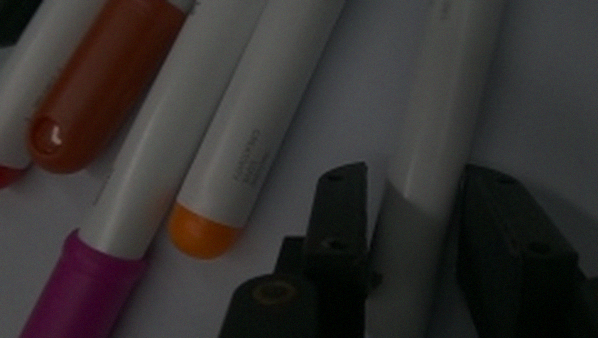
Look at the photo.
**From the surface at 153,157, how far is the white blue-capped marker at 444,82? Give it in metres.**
0.065

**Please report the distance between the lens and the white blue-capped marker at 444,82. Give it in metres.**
0.105

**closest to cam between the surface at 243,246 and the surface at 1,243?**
surface at 243,246

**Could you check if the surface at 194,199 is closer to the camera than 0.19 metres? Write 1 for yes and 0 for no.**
1

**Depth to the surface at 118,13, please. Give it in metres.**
0.126

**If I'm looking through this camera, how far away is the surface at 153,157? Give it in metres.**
0.122

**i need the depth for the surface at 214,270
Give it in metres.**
0.127

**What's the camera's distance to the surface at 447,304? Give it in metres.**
0.112

